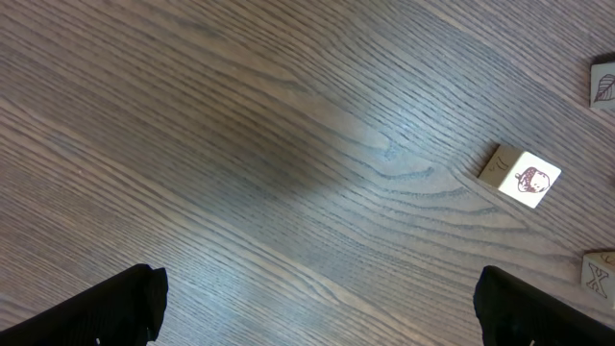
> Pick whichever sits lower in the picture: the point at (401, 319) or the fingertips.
The point at (401, 319)
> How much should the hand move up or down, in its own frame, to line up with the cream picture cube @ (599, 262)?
Down 4 in
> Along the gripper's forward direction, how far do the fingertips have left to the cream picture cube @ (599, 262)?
4 in
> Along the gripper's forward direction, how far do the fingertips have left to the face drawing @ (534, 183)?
4 in
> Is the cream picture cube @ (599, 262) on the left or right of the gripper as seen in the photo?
Right
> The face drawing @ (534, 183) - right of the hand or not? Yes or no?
Yes
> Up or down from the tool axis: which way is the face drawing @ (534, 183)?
Down
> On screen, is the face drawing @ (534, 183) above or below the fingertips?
Above
